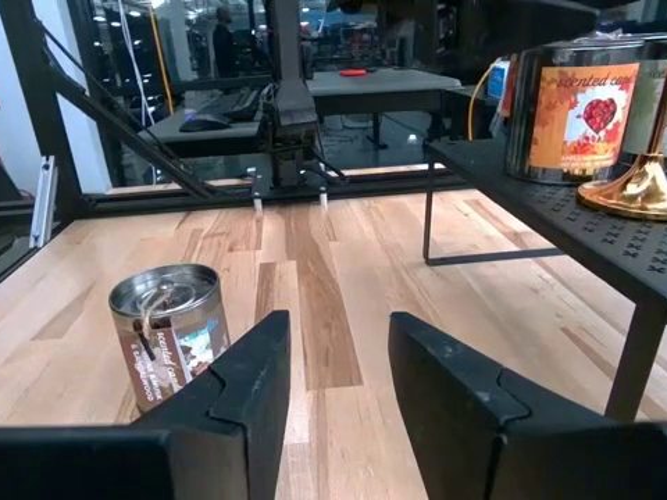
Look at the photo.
- From the viewpoint of this shot, is the spot at (241, 199) under 0.4 meters away?
- no
- Estimate the true distance between the spot at (295, 477) and the spot at (493, 317). (Unit: meters)
- approximately 0.249 meters
- What's the z-distance of the spot at (102, 122) from the camera in meters?
- approximately 0.704 meters
- Does the spot at (289, 132) or the spot at (239, 159) sit farther from the camera?
- the spot at (239, 159)
- I want to know how far the spot at (493, 317) is from the camera. (Unit: meters)
- approximately 0.437 meters
